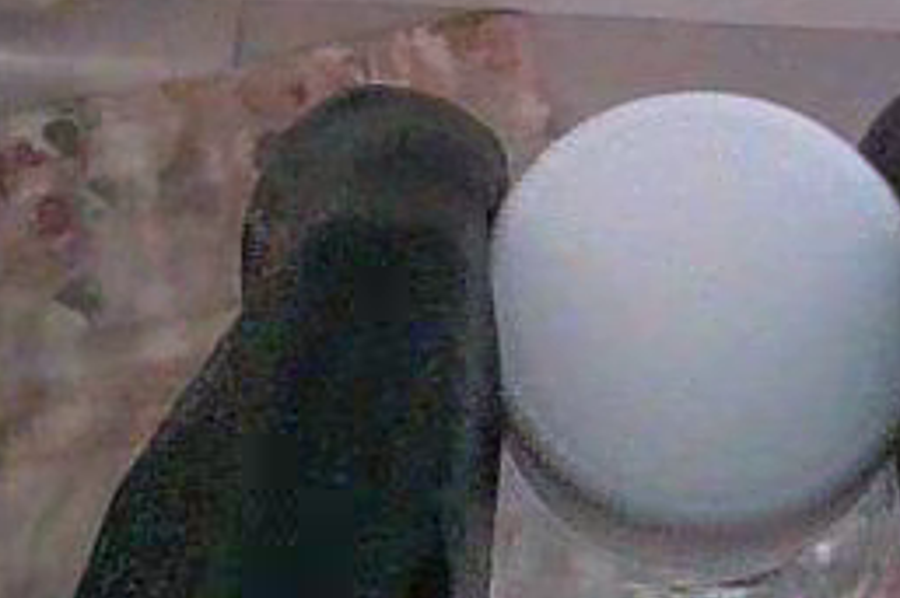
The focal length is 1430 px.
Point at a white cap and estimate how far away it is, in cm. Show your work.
Location: (705, 264)
Opposite edges: (709, 96), (709, 533)
Span in pixels = 533 - 96 = 437 px
Actual span ≈ 2.7 cm
Distance from the camera = focal length · actual span / span in pixels = 1430 · 2.7 / 437 = 8.8 cm
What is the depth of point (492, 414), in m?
0.07
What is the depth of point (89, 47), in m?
0.67
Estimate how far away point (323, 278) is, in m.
0.07
